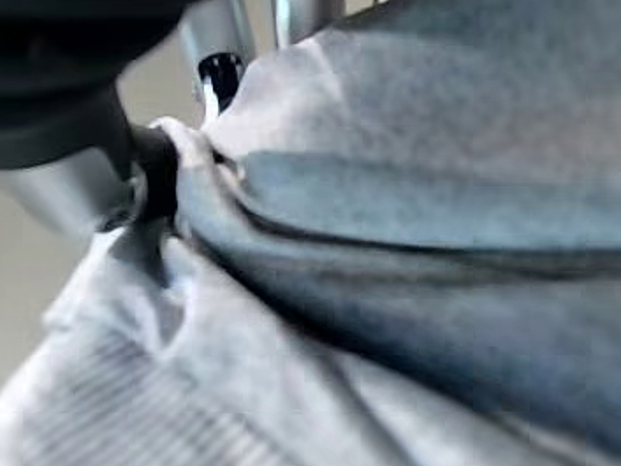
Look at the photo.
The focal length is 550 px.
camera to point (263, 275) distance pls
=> Around 9.6 centimetres
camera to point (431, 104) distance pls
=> Around 8.6 centimetres
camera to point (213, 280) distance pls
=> Around 9.7 centimetres
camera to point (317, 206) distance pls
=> Around 9.1 centimetres
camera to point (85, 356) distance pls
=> Around 9.5 centimetres
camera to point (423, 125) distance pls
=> Around 8.5 centimetres
